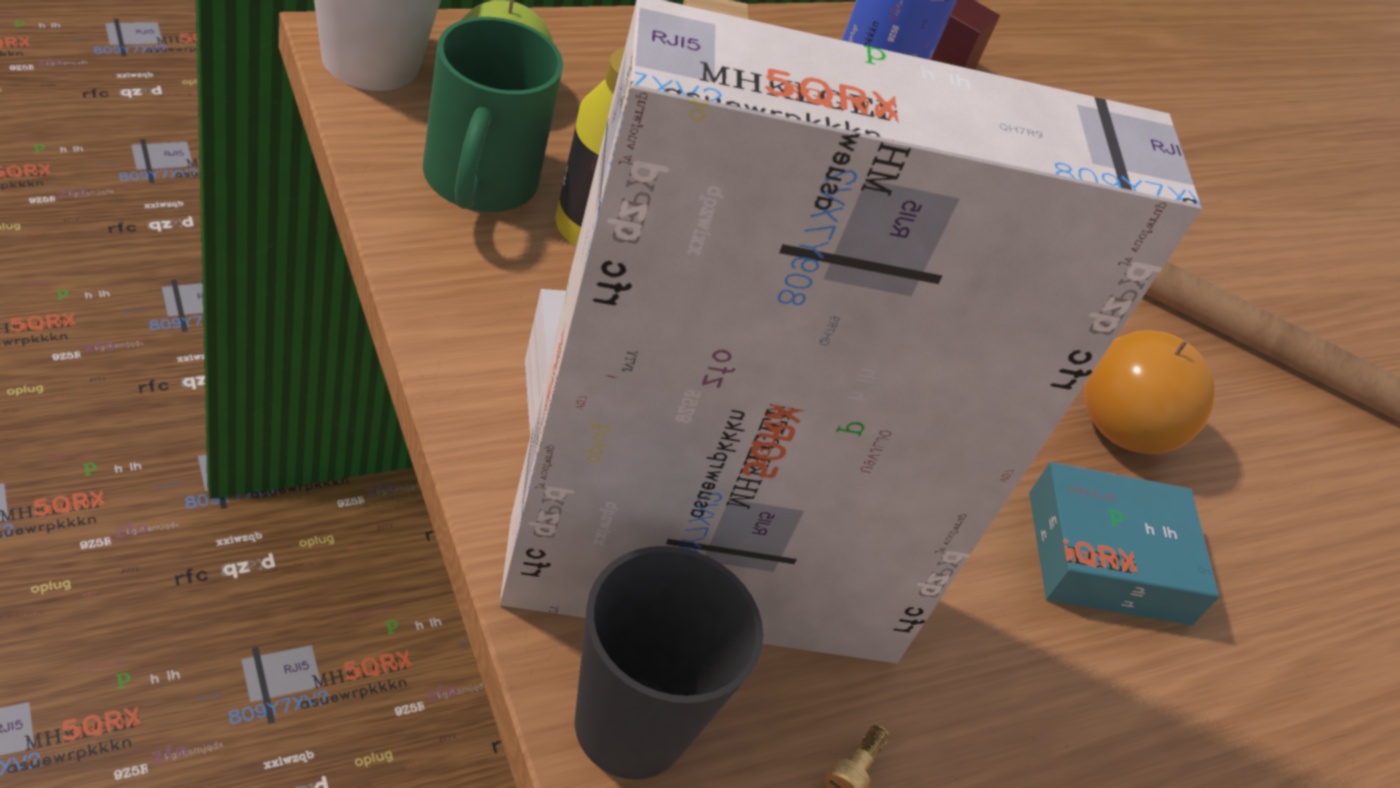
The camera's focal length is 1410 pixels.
shallower of the spot at (931,90) and the bolt at (858,761): spot at (931,90)
the box at (827,318) z-depth (inches): 20
the cup at (665,648) z-depth (inches): 25
the mug at (490,113) z distance from camera (inches): 30
depth of the spot at (1138,306) (inches): 36
the spot at (1067,209) depth estimate (inches): 19
real distance the bolt at (858,761) to the cup at (665,648) (inches): 4
